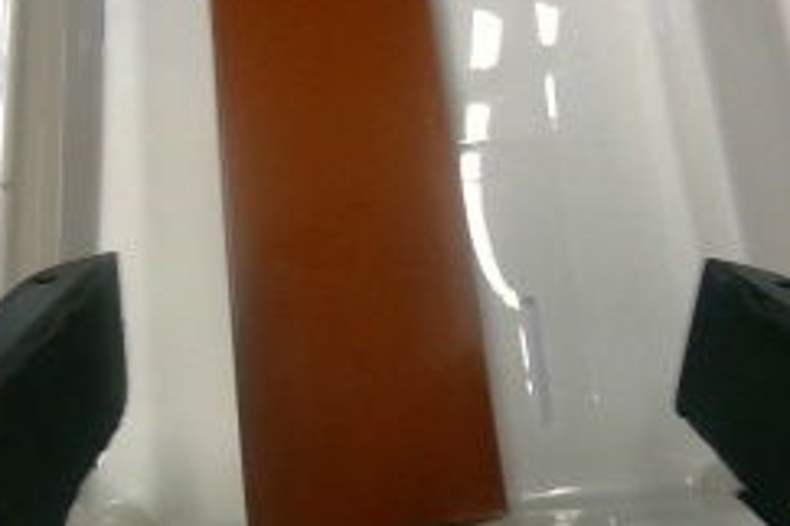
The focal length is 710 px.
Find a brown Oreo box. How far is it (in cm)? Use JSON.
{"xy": [344, 181], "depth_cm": 14.3}
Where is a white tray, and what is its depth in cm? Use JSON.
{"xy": [703, 119], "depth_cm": 21.2}
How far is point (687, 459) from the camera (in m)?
0.19
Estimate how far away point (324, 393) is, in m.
0.13
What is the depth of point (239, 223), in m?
0.14
